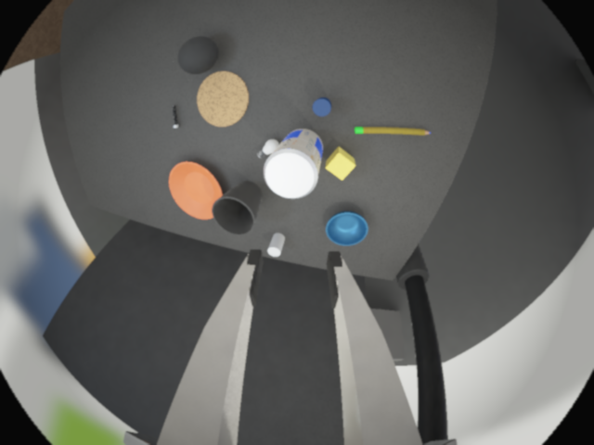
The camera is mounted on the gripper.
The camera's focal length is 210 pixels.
- Tell me if the block located at column 340, row 163 is nearer to the camera than 23 inches.
= yes
- The can located at column 294, row 164 nearer to the lens than the bowl located at column 346, row 228?
= yes
- What distance is the cup located at column 235, row 211 from the camera at (inches)? A rough figure will do.
= 16
- what's the real distance the block located at column 340, row 163 to the cylinder located at column 322, row 107
I need it in inches. A rough figure will do.
= 4
- how far between the pen located at column 391, row 131 and the bowl located at column 346, row 228
I need it in inches. A rough figure will do.
= 8
- From this vantage point, how far off is the pen located at column 391, row 131 (inches)? A rough figure will do.
= 11
